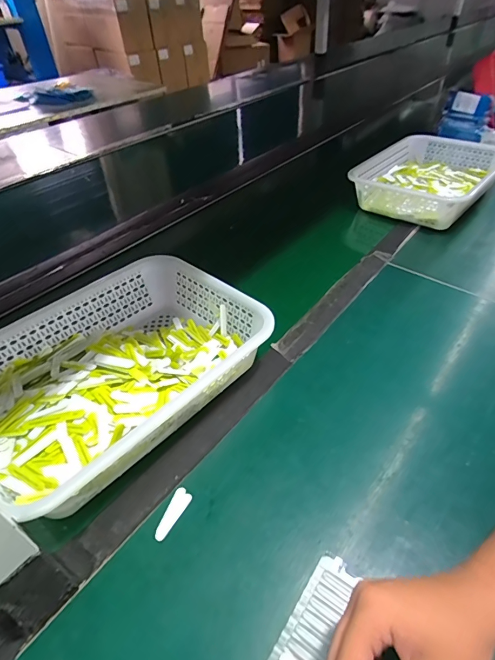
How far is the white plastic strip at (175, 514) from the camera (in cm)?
41.4
